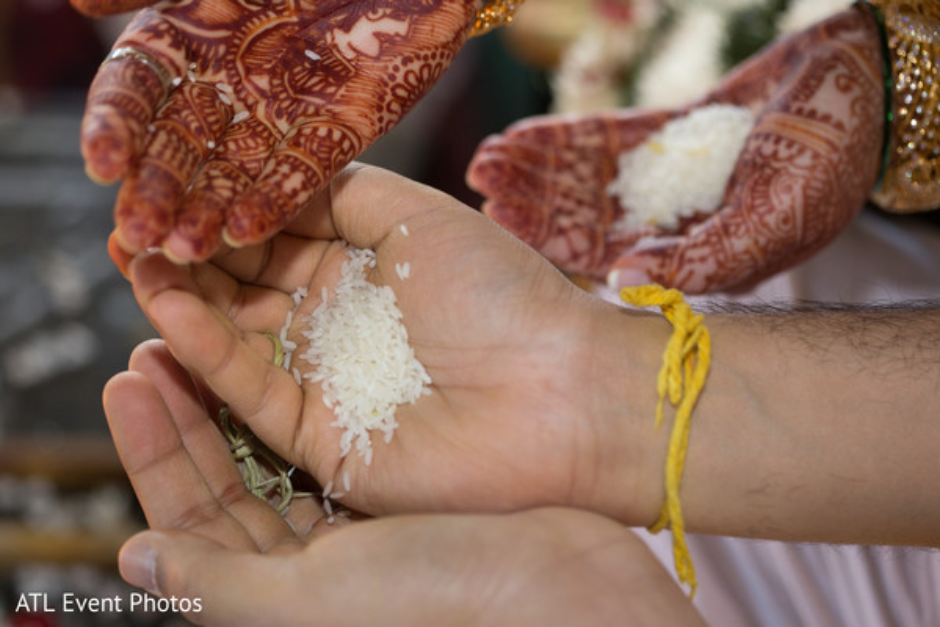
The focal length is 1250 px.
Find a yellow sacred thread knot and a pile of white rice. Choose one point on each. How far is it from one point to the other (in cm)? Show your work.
Yellow sacred thread knot: pixel (683, 398), depth ≈ 33.3 cm
Pile of white rice: pixel (362, 356), depth ≈ 34.3 cm
Gap in the image plane ≈ 8.7 cm
Depth gap = 34.3 - 33.3 = 1.0 cm
Straight-line distance = √(gap in the image plane² + depth gap²) = √(8.7² + 1.0²) = 8.8 cm
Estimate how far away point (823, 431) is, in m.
0.330
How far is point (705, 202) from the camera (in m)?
0.446
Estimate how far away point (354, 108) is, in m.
0.354
